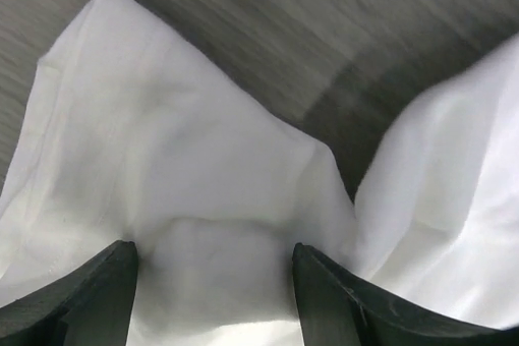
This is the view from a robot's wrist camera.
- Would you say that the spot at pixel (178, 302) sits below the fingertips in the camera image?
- Yep.
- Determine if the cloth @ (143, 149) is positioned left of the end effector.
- Yep
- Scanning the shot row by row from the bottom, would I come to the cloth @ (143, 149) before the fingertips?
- Nope.
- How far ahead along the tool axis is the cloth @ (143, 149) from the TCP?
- Roughly 1.7 centimetres ahead of the tips.
